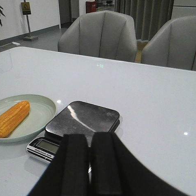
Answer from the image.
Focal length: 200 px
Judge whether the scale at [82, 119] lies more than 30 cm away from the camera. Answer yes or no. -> Yes.
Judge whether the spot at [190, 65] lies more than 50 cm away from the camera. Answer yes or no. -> Yes.
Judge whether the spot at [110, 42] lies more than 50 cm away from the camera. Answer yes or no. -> Yes.
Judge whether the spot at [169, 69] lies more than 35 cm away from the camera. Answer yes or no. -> Yes.
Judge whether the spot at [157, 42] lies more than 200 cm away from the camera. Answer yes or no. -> No.
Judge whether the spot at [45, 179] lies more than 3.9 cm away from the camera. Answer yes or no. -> Yes.
